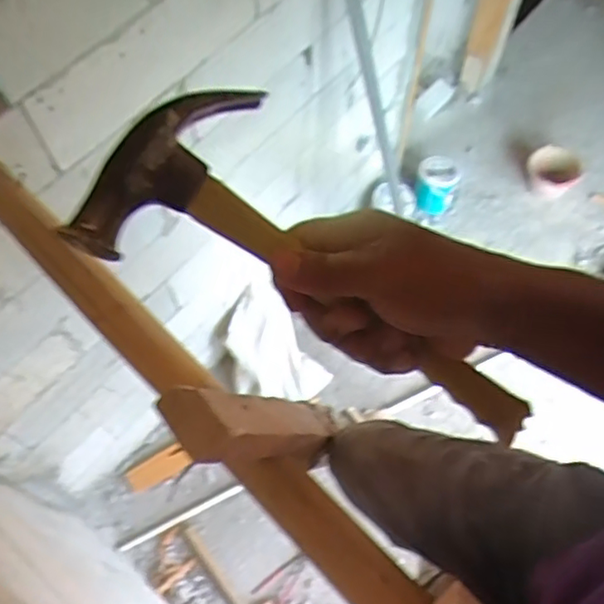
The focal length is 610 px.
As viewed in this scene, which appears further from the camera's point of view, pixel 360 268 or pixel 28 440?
pixel 28 440

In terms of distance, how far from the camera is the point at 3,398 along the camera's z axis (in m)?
1.382

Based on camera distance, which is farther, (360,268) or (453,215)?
(453,215)

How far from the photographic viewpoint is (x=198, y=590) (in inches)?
76.60

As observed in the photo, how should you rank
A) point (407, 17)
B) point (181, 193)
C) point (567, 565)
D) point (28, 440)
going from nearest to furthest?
point (181, 193) < point (567, 565) < point (28, 440) < point (407, 17)

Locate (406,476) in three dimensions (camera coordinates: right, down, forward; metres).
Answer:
(0.109, 0.182, 0.635)

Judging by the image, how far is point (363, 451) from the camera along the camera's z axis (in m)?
0.724

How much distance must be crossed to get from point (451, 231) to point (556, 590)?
198.3cm

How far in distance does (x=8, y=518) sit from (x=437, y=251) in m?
1.326

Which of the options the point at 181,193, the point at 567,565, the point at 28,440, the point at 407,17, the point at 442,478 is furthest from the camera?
the point at 407,17

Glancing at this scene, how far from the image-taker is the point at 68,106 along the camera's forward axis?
102.0 centimetres

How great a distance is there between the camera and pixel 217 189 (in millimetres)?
304

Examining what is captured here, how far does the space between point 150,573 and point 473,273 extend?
76.78 inches

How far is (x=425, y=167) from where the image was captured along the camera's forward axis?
227.6cm

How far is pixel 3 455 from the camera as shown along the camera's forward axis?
1.514 metres

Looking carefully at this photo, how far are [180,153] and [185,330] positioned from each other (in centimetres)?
158.8

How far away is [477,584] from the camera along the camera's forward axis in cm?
51.3

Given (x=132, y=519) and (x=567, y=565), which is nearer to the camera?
(x=567, y=565)

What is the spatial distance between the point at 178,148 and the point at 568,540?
18.01 inches

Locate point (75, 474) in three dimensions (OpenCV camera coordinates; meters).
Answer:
(-0.709, 0.538, 1.902)

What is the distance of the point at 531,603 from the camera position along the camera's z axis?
47.3 cm

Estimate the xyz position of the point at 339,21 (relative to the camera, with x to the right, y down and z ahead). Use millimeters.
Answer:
(90, -669, 1454)

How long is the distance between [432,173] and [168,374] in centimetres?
179.4
